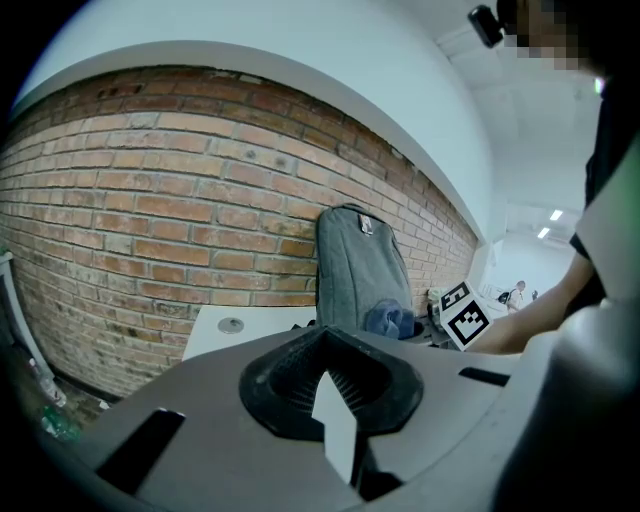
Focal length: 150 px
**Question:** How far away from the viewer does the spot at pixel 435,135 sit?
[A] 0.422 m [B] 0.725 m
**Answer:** A

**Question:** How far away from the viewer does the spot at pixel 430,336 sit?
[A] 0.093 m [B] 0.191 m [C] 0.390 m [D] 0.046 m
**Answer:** B

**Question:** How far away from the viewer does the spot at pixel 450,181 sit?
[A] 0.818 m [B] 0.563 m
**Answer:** B

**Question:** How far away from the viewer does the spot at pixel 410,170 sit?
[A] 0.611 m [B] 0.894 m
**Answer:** A

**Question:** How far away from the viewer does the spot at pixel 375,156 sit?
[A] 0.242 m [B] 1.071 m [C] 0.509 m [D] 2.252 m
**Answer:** C

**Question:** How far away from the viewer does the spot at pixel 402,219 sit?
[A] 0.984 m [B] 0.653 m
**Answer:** B

